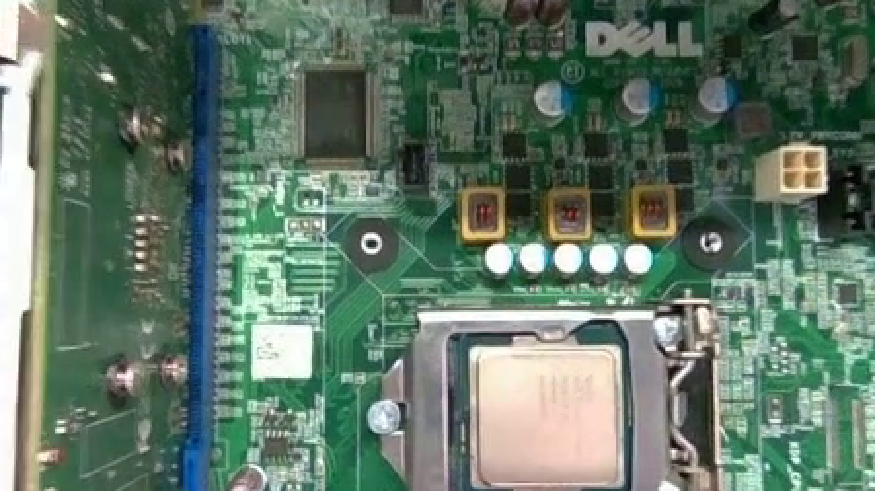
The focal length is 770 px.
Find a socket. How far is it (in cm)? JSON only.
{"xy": [550, 419], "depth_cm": 16.3}
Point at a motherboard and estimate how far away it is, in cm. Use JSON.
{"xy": [433, 170], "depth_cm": 17.3}
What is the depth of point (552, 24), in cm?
17.4
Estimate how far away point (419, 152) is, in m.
0.164
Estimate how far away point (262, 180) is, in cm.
17.3
